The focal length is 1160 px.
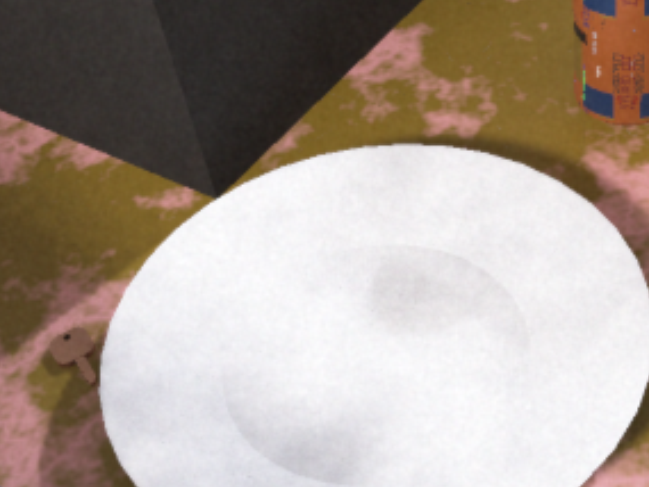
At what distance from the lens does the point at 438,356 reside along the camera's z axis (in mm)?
547

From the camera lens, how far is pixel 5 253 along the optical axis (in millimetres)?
659

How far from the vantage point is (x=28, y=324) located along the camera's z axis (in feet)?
2.018

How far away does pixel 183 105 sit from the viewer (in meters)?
0.617

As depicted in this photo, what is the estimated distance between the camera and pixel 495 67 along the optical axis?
2.306 ft

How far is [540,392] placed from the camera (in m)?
0.518

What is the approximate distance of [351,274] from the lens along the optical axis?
0.595 metres

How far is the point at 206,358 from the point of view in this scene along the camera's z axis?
22.34 inches

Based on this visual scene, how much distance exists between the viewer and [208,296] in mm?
592
